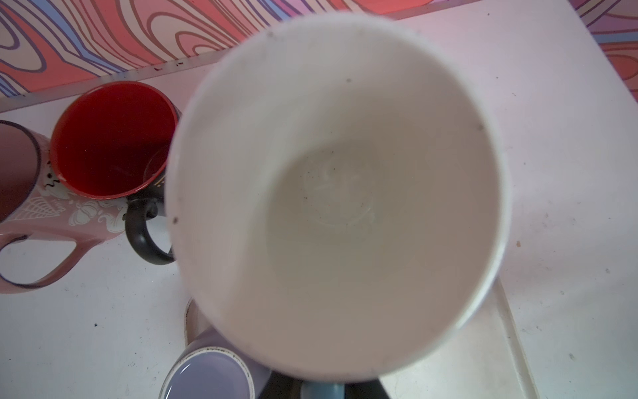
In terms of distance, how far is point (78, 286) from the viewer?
0.866 ft

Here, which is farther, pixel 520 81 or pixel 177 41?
pixel 520 81

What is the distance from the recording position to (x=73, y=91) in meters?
0.332

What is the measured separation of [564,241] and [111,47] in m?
0.688

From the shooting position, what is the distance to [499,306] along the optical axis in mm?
283

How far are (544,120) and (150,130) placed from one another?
1.842 feet

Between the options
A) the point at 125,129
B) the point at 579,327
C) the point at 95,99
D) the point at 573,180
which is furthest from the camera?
the point at 573,180

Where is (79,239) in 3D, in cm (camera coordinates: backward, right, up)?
(-23.3, -25.4, -4.3)

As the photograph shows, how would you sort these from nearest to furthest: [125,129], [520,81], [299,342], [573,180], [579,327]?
[299,342]
[125,129]
[579,327]
[573,180]
[520,81]

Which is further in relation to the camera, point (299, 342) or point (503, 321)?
point (503, 321)

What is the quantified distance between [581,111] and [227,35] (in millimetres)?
584

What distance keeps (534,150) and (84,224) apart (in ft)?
1.915

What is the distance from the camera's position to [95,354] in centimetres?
25.0

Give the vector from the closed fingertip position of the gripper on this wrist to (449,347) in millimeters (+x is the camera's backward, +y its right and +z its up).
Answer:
(-177, 156, -122)

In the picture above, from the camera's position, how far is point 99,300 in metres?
0.262

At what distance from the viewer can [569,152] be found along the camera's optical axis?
1.131 feet

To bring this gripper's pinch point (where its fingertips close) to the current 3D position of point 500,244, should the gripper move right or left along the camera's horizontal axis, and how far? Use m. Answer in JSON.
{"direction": "right", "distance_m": 0.048}

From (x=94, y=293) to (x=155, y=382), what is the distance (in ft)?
0.394

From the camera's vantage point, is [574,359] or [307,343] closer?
[307,343]

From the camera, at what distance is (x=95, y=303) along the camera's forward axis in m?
0.261

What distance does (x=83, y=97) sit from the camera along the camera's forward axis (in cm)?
19.7

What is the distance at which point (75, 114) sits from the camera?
7.78 inches

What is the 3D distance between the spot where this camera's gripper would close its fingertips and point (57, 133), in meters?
0.264

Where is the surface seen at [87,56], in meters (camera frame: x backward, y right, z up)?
(-0.315, -0.332, 0.184)

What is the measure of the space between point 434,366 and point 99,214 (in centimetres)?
40.3

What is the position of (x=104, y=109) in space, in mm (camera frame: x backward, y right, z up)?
(-212, -207, 77)

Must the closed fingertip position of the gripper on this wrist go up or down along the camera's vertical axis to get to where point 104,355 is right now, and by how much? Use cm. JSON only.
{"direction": "down", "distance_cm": 11.7}
